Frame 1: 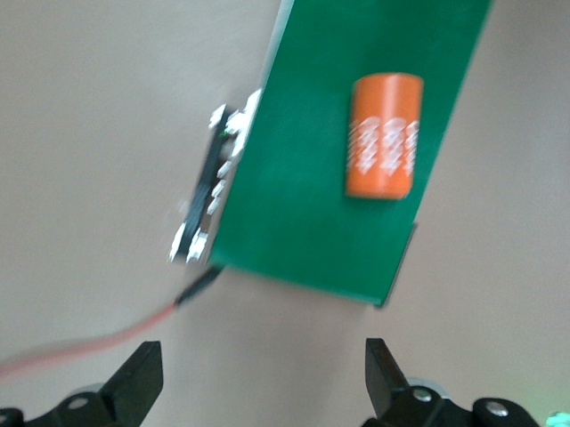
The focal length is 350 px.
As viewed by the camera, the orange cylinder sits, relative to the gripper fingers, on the right.
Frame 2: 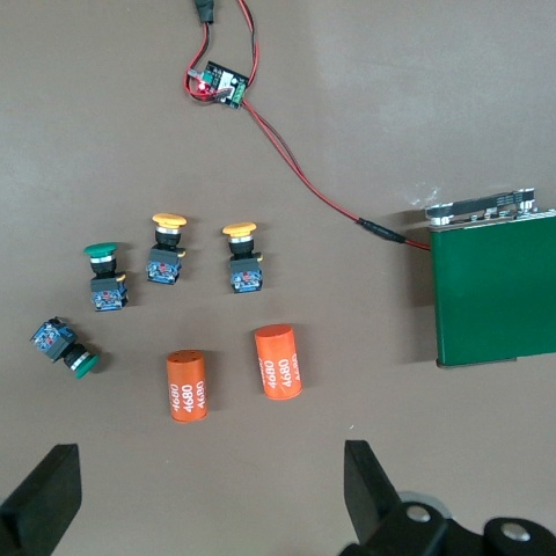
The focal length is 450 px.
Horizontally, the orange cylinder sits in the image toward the left.
